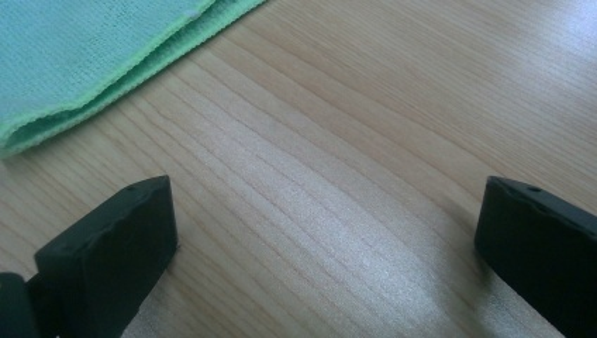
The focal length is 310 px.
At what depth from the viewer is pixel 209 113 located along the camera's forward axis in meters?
0.118

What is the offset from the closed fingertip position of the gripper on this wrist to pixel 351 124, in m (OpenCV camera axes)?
(0.011, -0.023, 0.004)

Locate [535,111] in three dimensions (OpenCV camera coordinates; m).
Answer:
(0.093, -0.022, 0.119)

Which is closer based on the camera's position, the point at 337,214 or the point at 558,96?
the point at 337,214

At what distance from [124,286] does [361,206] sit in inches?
2.76

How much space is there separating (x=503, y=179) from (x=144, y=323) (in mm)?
105

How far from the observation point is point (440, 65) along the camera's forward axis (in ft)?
0.425

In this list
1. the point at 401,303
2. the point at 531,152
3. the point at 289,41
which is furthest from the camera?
the point at 289,41

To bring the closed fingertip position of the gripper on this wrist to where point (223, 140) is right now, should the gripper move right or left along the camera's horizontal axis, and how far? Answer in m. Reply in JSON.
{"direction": "left", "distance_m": 0.036}

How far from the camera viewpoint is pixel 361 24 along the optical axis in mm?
140

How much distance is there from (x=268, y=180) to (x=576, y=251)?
8.1 cm

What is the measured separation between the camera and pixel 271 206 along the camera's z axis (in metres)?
0.102

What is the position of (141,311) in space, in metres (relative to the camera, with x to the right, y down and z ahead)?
(-0.045, 0.042, 0.088)

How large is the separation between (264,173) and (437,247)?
2.42 inches

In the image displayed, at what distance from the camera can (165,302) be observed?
89mm

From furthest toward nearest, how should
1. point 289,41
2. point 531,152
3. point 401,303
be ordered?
1. point 289,41
2. point 531,152
3. point 401,303

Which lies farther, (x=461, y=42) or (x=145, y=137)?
(x=461, y=42)

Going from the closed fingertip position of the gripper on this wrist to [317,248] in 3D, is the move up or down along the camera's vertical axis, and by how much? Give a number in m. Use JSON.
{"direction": "down", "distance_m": 0.019}

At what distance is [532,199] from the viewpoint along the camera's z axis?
0.221 ft

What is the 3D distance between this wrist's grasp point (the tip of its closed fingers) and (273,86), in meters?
0.046

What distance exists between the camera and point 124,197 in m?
0.070

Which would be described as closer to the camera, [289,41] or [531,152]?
[531,152]

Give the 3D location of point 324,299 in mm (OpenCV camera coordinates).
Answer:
(8, 38, 90)

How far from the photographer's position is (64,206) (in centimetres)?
10.2

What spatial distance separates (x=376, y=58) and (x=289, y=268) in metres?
0.094

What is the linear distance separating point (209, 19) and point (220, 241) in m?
0.098

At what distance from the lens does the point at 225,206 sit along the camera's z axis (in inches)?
4.02
